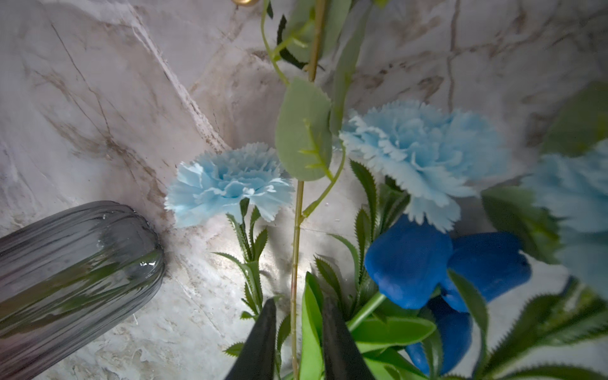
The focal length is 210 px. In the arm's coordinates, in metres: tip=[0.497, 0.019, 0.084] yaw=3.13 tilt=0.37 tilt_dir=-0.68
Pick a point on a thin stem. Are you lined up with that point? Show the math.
Thin stem: at (296, 230)
Spot straight below the gripper: (326, 242)
Gap right in the image: about -0.021 m
Gap up in the image: about 0.009 m
Image right, in the arm's axes = (cos(yaw), sin(yaw)) = (cos(3.13), sin(3.13)) = (-1.000, 0.012)
Image up, in the arm's axes = (-sin(yaw), cos(yaw)) = (-0.012, -1.000)
Move = gap right * image right + gap up * image up = -0.021 * (-1.000, 0.012) + 0.009 * (-0.012, -1.000) = (0.021, -0.009) m
Goal = tip + move = (0.497, 0.019) + (0.021, -0.009) = (0.518, 0.010) m
Length of the move = sqrt(0.021^2 + (-0.009)^2) = 0.023 m
Lined up (within 0.02 m)? 0.023 >= 0.02, so no
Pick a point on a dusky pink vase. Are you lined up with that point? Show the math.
Dusky pink vase: at (75, 256)
Spot straight below the gripper: (326, 242)
Gap right in the image: about -0.167 m
Gap up in the image: about -0.007 m
Image right, in the arm's axes = (cos(yaw), sin(yaw)) = (cos(3.13), sin(3.13)) = (-1.000, 0.012)
Image up, in the arm's axes = (-sin(yaw), cos(yaw)) = (-0.012, -1.000)
Move = gap right * image right + gap up * image up = -0.167 * (-1.000, 0.012) + (-0.007) * (-0.012, -1.000) = (0.167, 0.005) m
Goal = tip + move = (0.497, 0.019) + (0.167, 0.005) = (0.664, 0.024) m
Length of the move = sqrt(0.167^2 + 0.005^2) = 0.167 m
Lined up (within 0.02 m)? 0.167 >= 0.02, so no
